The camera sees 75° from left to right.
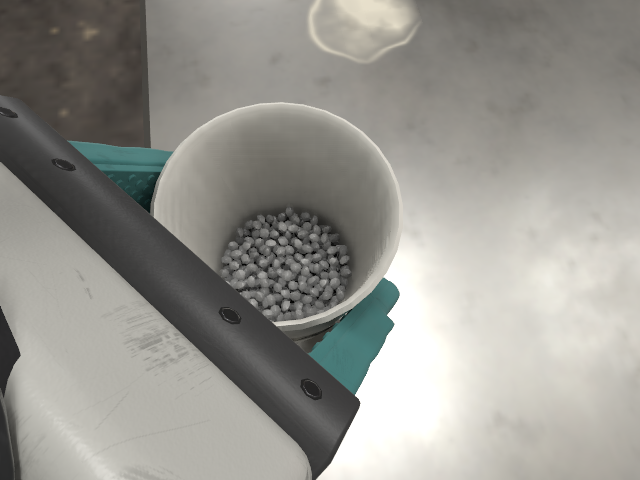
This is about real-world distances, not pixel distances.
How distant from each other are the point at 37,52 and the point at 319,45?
4.844ft

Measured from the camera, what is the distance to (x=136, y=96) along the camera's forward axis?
1.299 meters

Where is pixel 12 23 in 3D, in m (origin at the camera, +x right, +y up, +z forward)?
(-1.027, 0.723, 1.380)

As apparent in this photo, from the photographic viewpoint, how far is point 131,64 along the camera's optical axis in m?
1.342

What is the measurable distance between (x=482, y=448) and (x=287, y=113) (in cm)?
18.1

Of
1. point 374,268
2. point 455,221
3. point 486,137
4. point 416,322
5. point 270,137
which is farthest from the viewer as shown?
point 486,137

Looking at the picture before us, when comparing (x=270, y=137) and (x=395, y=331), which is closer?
(x=270, y=137)

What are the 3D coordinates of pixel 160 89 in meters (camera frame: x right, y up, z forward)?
(-0.103, 0.098, 0.268)

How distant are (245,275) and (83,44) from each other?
1527 millimetres

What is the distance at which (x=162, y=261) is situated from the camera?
0.082 m

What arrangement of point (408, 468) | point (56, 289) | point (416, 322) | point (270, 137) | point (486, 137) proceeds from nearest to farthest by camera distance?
point (56, 289)
point (270, 137)
point (408, 468)
point (416, 322)
point (486, 137)

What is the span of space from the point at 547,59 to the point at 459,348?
217 mm

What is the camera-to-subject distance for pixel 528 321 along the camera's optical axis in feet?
0.738

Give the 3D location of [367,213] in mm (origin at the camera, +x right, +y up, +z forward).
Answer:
(20, 11, 170)

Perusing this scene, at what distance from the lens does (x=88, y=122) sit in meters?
1.258

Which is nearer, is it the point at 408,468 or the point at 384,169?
the point at 384,169

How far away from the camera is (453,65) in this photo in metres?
0.286

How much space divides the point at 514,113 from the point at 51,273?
28.6 cm

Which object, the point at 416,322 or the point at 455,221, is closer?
the point at 416,322

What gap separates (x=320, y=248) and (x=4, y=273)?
0.165m

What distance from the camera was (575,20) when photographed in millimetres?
307

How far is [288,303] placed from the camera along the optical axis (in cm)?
19.7

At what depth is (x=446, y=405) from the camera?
20.8cm
